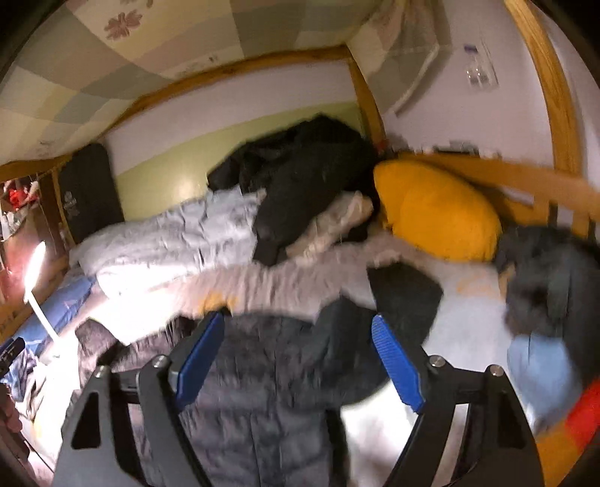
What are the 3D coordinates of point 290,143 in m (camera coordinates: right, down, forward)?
(-0.033, -0.461, 0.891)

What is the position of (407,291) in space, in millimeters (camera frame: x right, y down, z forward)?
(223, 78, 426)

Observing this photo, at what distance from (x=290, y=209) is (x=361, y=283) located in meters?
0.34

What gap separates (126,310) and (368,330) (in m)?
0.83

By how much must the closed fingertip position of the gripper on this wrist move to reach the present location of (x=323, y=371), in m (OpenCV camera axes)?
(0.032, 0.121, 0.146)

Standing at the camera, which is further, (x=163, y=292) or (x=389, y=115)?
(x=389, y=115)

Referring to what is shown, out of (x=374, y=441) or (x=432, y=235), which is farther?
(x=432, y=235)

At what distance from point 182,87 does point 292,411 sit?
1358 millimetres

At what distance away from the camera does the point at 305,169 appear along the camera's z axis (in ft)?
2.48

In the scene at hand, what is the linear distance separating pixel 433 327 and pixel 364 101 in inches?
45.73

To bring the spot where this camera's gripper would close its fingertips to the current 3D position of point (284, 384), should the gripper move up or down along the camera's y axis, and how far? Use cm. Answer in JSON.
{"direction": "down", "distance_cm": 15.3}

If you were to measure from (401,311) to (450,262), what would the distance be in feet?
0.80

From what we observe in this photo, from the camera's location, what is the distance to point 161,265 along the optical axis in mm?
823

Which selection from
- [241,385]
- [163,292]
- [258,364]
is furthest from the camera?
[163,292]

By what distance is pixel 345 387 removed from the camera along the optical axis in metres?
0.26

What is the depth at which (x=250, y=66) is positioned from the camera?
0.86 m

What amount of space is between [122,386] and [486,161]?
2.492ft

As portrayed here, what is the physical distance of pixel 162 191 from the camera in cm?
107.0

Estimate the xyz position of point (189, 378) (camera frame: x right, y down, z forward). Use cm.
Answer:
(-3.8, 4.4, 6.6)

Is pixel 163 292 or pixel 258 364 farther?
pixel 163 292

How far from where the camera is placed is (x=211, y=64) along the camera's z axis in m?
0.76

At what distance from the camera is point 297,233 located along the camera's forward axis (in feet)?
2.41

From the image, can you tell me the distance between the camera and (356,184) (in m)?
0.83

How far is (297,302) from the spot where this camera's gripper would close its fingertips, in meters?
0.42

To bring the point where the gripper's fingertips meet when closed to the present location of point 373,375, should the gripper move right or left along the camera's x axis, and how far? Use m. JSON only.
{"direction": "right", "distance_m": 0.101}

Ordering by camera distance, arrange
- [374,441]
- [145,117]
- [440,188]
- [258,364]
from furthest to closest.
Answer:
[145,117], [440,188], [258,364], [374,441]

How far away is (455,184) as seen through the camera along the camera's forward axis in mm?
468
